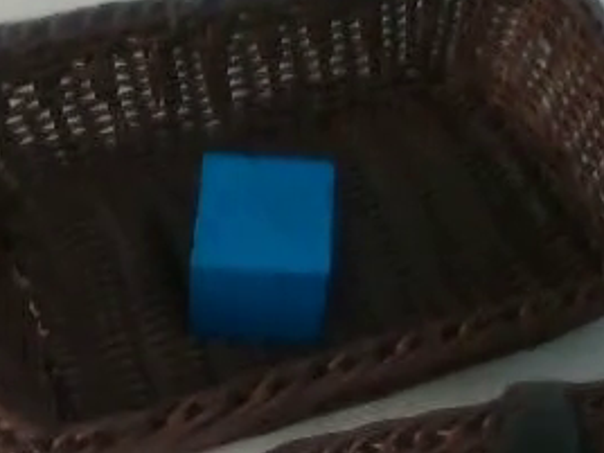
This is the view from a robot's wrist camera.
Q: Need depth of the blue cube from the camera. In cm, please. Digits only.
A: 48.7
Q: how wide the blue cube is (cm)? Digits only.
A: 4.9
